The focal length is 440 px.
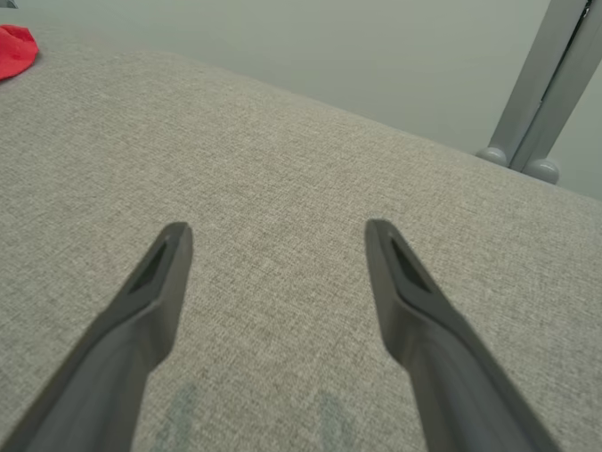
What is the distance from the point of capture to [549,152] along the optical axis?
524 millimetres

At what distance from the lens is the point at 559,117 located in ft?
1.626

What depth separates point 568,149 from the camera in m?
0.514

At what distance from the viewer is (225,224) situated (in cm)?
18.5

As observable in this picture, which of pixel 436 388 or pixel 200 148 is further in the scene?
pixel 200 148

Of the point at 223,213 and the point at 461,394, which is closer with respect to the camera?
the point at 461,394

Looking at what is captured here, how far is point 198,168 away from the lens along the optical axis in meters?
0.214

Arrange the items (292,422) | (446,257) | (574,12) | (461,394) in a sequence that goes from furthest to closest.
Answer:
(574,12) → (446,257) → (292,422) → (461,394)

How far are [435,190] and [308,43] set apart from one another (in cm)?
39.6

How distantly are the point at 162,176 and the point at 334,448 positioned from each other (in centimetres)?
13.9

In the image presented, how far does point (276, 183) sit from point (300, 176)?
0.045 ft

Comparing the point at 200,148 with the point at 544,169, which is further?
the point at 544,169

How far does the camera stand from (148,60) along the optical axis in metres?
0.312

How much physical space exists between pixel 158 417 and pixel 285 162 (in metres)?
0.140

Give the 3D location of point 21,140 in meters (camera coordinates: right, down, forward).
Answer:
(-0.143, -0.044, 0.211)

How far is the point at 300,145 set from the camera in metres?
0.245

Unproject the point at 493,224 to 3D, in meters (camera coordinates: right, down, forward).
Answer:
(0.090, -0.001, 0.214)

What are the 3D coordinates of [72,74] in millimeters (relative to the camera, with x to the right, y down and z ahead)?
(-152, -101, 275)

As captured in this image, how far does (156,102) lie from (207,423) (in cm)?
19.9

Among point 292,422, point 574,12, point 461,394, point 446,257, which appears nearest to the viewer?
point 461,394

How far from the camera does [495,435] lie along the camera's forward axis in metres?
0.065

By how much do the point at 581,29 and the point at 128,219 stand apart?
482 mm

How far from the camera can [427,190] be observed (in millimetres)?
225
